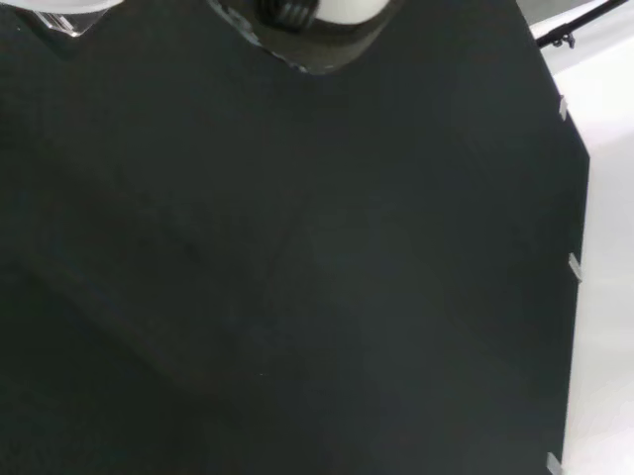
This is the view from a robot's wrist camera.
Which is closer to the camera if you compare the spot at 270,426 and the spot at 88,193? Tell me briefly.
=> the spot at 88,193
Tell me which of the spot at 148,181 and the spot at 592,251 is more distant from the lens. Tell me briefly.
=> Farther: the spot at 592,251
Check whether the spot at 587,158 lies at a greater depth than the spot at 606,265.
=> Yes
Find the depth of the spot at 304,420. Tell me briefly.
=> Close to 406 millimetres.
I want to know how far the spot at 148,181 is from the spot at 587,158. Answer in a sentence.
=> I get 860 millimetres.
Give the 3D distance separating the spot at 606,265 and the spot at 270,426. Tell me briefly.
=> Just about 653 millimetres.
